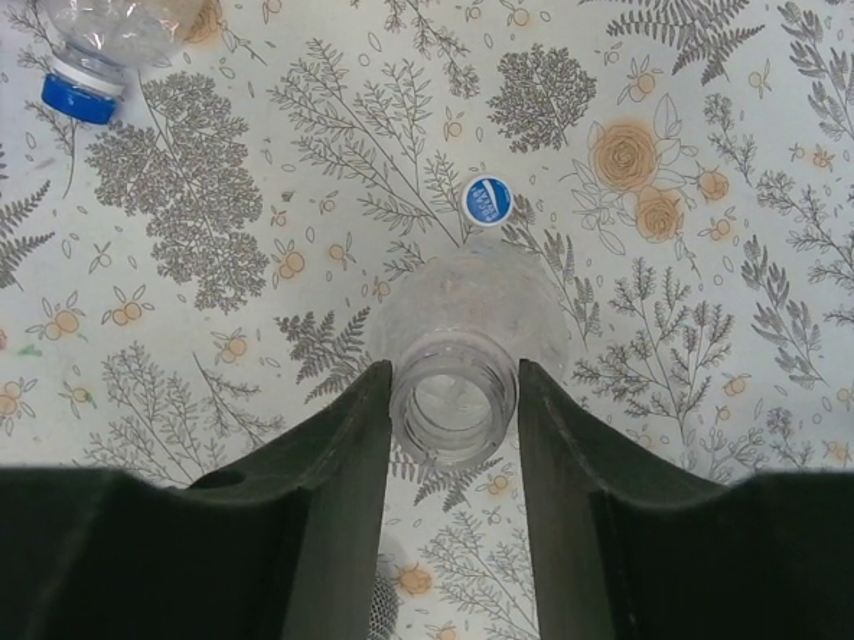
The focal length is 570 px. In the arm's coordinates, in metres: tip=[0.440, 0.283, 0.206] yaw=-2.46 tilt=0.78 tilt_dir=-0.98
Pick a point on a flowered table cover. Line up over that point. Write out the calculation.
Flowered table cover: at (697, 117)
Spot straight below the gripper: (431, 303)
Gap right in the picture ≈ 0.156 m
Gap up in the picture ≈ 0.110 m
Picture right, in the arm's axes = (cos(yaw), sin(yaw)) = (cos(-2.46), sin(-2.46)) = (-0.777, -0.630)
Picture up, in the arm's axes = (-sin(yaw), cos(yaw)) = (0.630, -0.777)
Move = gap right × picture right + gap up × picture up = 0.156 × (-0.777, -0.630) + 0.110 × (0.630, -0.777) = (-0.052, -0.184) m
Target = tip + move = (0.440, 0.283) + (-0.052, -0.184) = (0.388, 0.099) m
Length of the move = √((-0.052)² + (-0.184)²) = 0.191 m
Lined up already (within 0.02 m)? 0.191 ≥ 0.02, so no
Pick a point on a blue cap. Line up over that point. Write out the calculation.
Blue cap: at (62, 95)
Spot straight below the gripper: (431, 303)
Gap right in the picture ≈ -0.180 m
Gap up in the picture ≈ 0.106 m
Picture right, in the arm's axes = (cos(yaw), sin(yaw)) = (cos(-2.46), sin(-2.46)) = (-0.777, -0.630)
Picture up, in the arm's axes = (-sin(yaw), cos(yaw)) = (0.630, -0.777)
Move = gap right × picture right + gap up × picture up = -0.180 × (-0.777, -0.630) + 0.106 × (0.630, -0.777) = (0.207, 0.031) m
Target = tip + move = (0.440, 0.283) + (0.207, 0.031) = (0.647, 0.314) m
Length of the move = √(0.207² + 0.031²) = 0.209 m
Lined up already (within 0.02 m)? 0.209 ≥ 0.02, so no
